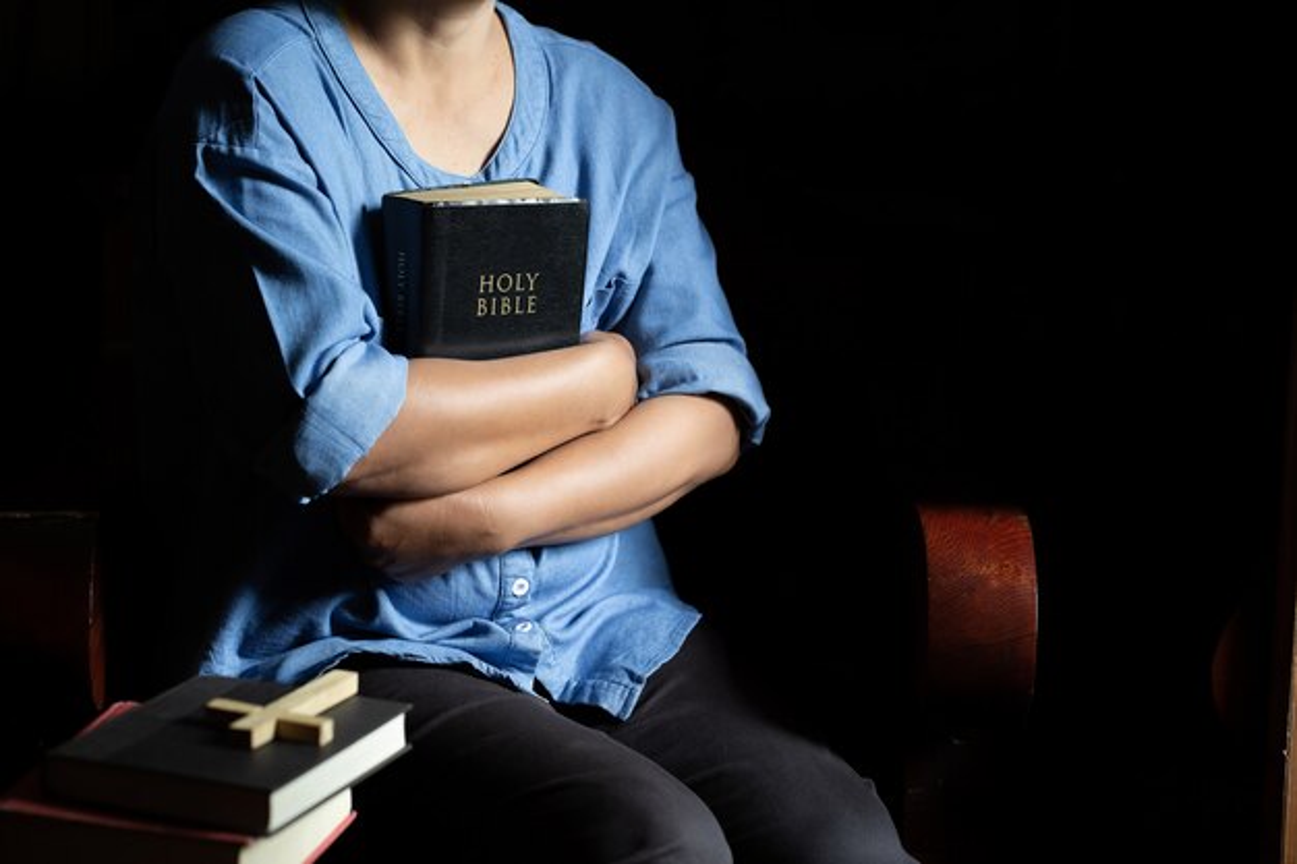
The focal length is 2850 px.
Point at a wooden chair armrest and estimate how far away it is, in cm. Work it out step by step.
Position in the image: (976, 614)
Edge pixels: (976, 506), (978, 724)
Size in pixels = sqrt((978 - 976)^2 + (724 - 506)^2) = 218 px
Actual size: about 17.4 cm
Distance from the camera = focal length * actual size / size in pixels = 2850 * 17.4 / 218 = 227.5 cm
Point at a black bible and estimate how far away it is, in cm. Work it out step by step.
Position in the image: (483, 270)
Edge pixels: (384, 284), (585, 253)
Size in pixels = sqrt((585 - 384)^2 + (284 - 253)^2) = 203 px
Actual size: about 15.9 cm
Distance from the camera = focal length * actual size / size in pixels = 2850 * 15.9 / 203 = 223.2 cm
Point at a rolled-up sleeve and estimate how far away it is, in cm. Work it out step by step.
Position in the image: (276, 315)
Edge pixels: (222, 146), (330, 485)
Size in pixels = sqrt((330 - 222)^2 + (485 - 146)^2) = 356 px
Actual size: about 27.3 cm
Distance from the camera = focal length * actual size / size in pixels = 2850 * 27.3 / 356 = 218.6 cm
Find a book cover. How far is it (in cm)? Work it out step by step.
Position in the image: (214, 763)
Edge pixels: (44, 771), (405, 746)
Size in pixels = sqrt((405 - 44)^2 + (771 - 746)^2) = 362 px
Actual size: about 23.8 cm
Distance from the camera = focal length * actual size / size in pixels = 2850 * 23.8 / 362 = 187.4 cm
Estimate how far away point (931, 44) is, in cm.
278.2
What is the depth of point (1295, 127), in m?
2.60
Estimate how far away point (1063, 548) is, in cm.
284.0
